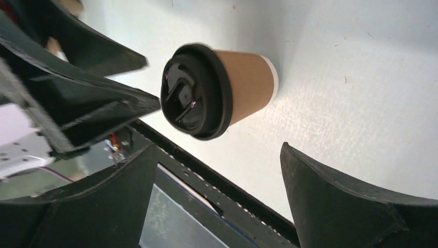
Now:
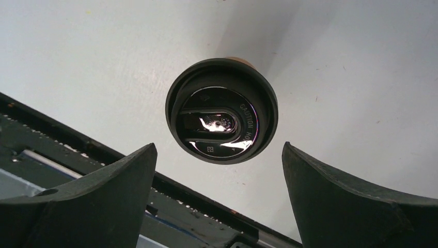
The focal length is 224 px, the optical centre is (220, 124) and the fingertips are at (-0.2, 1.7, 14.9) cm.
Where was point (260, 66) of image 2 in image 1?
[275, 58]
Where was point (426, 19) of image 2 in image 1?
out of view
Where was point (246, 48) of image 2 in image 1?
[259, 43]
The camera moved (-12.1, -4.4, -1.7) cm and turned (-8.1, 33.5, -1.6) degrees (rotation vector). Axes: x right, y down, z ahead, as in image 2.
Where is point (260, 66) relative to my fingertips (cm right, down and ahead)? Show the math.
Same point in image 1: (275, 58)
Lens distortion: small
Corrected for the turn = (275, 58) rotated by (8.1, -33.5, 1.6) degrees = (141, 18)
Parallax in x = 141 - 260 = -119 px
Pixels from centre = 141 - 220 = -79 px
Depth = (focal length * move right - pixels from centre * move ahead) / parallax = (224 * (-12.1) - (-79) * (-1.7)) / (-119) = (-2710.4 - 134.3) / (-119) = -2844.7 / (-119) = 23.9 cm
Right of the camera = (x - centre x) * depth / focal length = (260 - 220) * 23.9 / 224 = 4.3 cm
Down from the camera = (y - centre y) * depth / focal length = (66 - 124) * 23.9 / 224 = -6.2 cm
Offset = (right, down, depth) - fingertips = (4.3, -6.2, 23.9) - (-0.2, 1.7, 14.9) = (4.5, -7.9, 9.0) cm
Is that point where the fingertips would close? no
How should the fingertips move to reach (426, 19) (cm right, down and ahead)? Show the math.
Same point in image 1: out of view, so can't triangulate
Depth by eye ≈ 20.1 cm
Right of the camera ≈ 18.7 cm
Down from the camera ≈ -9.5 cm
Offset = (right, down, depth) - fingertips = (18.7, -9.5, 20.1) - (-0.2, 1.7, 14.9) = (18.9, -11.2, 5.2) cm
Is that point where the fingertips would close? no
